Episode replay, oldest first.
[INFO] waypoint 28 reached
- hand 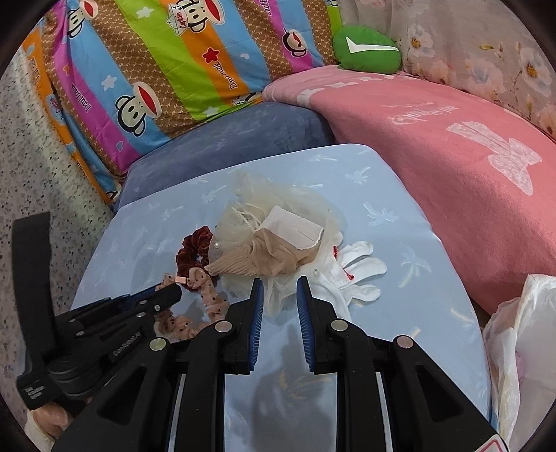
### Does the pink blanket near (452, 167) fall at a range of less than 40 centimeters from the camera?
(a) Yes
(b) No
a

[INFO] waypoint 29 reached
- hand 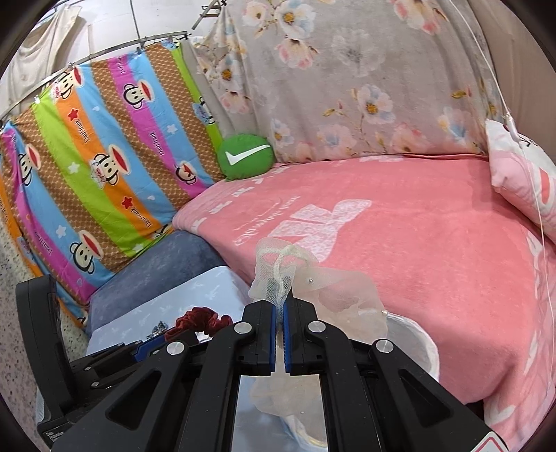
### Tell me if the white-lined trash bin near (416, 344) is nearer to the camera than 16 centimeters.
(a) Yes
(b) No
b

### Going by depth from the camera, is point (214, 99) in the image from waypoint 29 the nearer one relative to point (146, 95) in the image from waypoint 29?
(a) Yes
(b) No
b

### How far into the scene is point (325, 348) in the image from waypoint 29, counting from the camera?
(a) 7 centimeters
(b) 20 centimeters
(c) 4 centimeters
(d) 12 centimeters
a

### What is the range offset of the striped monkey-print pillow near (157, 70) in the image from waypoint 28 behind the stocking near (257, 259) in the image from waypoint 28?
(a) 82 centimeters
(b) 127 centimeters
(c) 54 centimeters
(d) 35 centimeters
d

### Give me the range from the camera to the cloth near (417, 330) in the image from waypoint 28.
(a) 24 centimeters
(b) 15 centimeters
b

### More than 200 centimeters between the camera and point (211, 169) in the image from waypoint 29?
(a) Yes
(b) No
b

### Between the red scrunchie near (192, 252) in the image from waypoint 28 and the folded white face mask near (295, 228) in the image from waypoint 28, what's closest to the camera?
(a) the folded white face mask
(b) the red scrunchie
a

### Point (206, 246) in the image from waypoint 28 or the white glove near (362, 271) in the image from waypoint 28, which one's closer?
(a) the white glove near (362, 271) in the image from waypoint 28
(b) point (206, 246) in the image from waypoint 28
a

